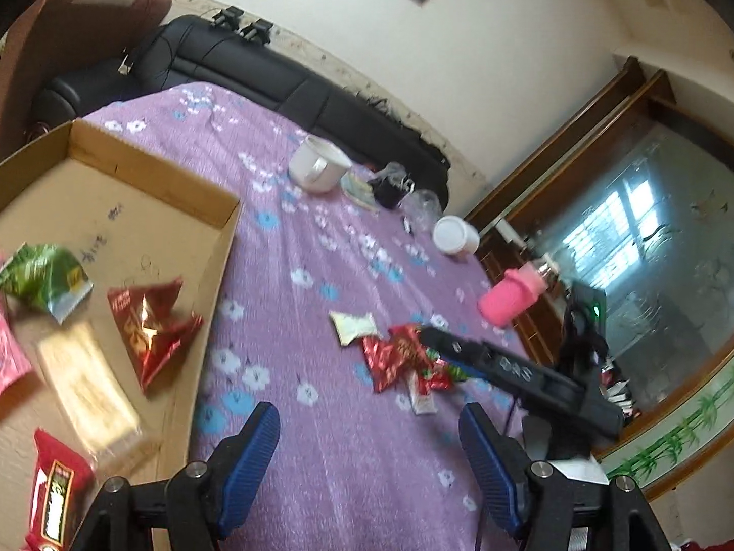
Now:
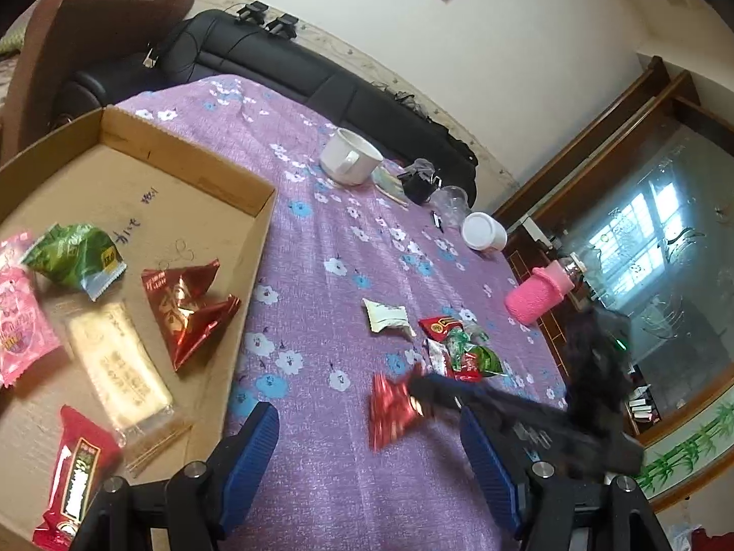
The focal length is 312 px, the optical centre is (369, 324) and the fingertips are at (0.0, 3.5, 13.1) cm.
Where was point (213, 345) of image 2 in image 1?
[177, 365]
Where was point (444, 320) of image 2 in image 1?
[414, 327]
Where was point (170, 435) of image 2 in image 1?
[140, 456]
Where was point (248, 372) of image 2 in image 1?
[215, 389]
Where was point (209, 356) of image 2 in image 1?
[174, 375]
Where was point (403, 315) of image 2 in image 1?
[372, 324]
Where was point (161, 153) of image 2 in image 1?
[128, 167]
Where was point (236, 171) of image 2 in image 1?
[201, 184]
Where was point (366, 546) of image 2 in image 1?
out of view
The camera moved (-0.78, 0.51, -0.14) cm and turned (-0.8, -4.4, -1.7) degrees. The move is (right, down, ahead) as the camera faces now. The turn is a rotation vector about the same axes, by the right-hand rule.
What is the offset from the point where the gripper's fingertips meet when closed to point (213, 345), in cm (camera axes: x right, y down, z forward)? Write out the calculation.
Same point in image 1: (177, 365)
Lens distortion: too large to triangulate
Depth ≈ 16.0 cm
Right of the camera ≈ -8.8 cm
Down from the camera ≈ 1.2 cm
Offset = (right, down, depth) − fingertips = (-8.8, 1.2, 16.0) − (0.0, 3.5, 13.1) = (-8.8, -2.3, 2.9) cm
Between the fingers? no
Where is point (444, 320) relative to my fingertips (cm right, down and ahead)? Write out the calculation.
Same point in image 1: (414, 327)
Lens distortion: small
With the camera's turn undone = (414, 327) rotated by (0.8, 4.4, 1.7) degrees = (439, 324)
Shift in x = 439 − 444 = -5 px, too small to triangulate
Depth ≈ 34.3 cm
Right of the camera ≈ 8.4 cm
Down from the camera ≈ -0.4 cm
Offset = (right, down, depth) − fingertips = (8.4, -0.4, 34.3) − (0.0, 3.5, 13.1) = (8.4, -3.9, 21.2) cm
Between the fingers? no
